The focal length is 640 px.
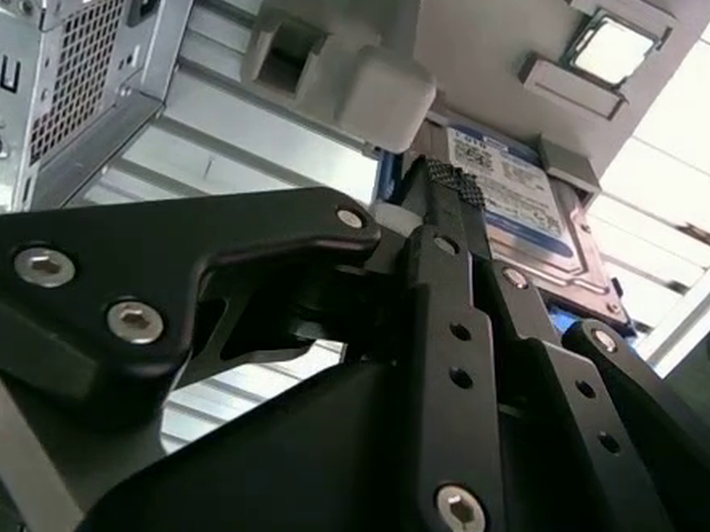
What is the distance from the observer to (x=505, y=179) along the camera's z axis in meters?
0.306

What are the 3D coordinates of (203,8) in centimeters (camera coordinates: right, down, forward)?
(-8.3, -14.1, 34.7)

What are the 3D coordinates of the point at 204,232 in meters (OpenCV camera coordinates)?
(-0.021, -0.005, 0.093)

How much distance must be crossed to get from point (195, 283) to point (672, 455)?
76 mm

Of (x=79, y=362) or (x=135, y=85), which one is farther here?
(x=135, y=85)

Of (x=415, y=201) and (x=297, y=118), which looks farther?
(x=297, y=118)

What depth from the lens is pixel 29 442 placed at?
2.74 inches

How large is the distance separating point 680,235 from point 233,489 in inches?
15.86

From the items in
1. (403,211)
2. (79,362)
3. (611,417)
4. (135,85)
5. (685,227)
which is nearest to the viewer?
(79,362)

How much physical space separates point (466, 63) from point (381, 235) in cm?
24.7

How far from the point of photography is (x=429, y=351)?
86 millimetres

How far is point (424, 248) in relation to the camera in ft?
0.377

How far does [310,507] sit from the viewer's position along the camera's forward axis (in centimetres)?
6.6

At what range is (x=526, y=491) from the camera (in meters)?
0.080

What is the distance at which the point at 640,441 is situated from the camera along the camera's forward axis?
10.3 cm

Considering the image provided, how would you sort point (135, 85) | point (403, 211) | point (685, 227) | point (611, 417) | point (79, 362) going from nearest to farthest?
point (79, 362), point (611, 417), point (403, 211), point (135, 85), point (685, 227)

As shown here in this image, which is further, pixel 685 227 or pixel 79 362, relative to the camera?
pixel 685 227

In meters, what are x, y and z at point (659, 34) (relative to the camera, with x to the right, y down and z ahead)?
(0.157, -0.119, 0.312)

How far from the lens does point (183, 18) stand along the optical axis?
341 millimetres

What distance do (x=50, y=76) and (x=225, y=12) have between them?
6.50 inches

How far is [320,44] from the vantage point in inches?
12.73

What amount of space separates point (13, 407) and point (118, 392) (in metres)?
0.012

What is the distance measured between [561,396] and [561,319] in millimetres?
157
